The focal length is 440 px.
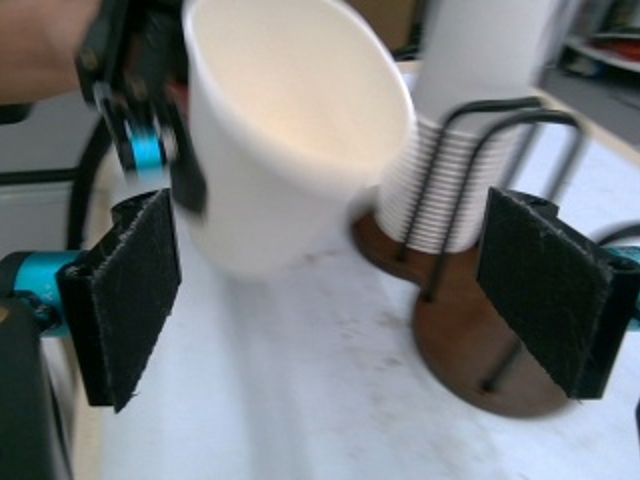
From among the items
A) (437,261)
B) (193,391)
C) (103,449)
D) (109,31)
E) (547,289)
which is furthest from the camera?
(437,261)

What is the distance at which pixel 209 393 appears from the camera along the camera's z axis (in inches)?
9.18

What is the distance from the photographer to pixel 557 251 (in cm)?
8.8

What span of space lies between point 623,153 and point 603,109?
83.67 inches

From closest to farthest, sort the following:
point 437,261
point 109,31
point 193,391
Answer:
point 109,31 → point 193,391 → point 437,261

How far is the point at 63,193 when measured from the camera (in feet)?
4.386

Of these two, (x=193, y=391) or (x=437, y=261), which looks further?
(x=437, y=261)

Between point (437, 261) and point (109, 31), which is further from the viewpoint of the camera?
point (437, 261)

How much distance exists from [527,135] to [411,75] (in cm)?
34.6

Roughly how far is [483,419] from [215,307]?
16.8 cm

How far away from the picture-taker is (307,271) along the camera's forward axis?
1.009 feet

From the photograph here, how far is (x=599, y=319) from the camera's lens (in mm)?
77

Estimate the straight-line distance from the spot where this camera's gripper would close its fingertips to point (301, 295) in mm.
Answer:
181

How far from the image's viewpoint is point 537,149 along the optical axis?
1.542 ft

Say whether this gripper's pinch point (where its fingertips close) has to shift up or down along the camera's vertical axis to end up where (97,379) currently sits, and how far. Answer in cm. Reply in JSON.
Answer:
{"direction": "down", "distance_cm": 1.8}

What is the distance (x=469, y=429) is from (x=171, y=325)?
0.179m

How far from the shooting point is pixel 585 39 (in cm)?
256.9

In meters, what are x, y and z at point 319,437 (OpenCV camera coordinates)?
(-0.001, 0.100, 0.222)

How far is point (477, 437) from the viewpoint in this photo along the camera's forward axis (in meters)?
0.231

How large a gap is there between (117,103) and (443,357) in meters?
0.210

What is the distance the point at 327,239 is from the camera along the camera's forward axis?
13.17 inches

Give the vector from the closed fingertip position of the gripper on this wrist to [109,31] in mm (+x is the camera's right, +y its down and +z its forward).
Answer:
(-78, -82, 39)

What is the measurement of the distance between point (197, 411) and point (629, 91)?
2933mm

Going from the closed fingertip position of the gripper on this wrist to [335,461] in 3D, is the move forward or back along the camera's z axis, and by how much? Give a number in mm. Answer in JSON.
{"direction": "forward", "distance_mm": 101}

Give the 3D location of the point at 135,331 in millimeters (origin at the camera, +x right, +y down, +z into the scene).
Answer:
(-36, 18, 82)

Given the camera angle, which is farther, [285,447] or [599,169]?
[599,169]

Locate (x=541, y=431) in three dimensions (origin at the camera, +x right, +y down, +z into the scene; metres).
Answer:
(0.117, 0.101, 0.236)
